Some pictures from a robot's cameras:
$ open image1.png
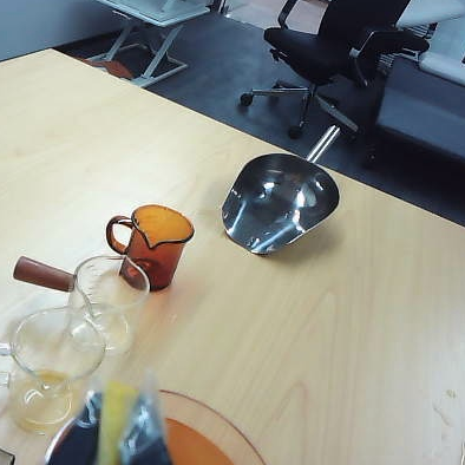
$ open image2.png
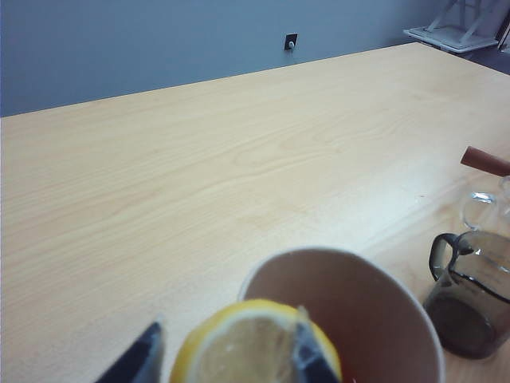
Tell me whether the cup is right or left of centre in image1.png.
left
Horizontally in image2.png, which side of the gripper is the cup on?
right
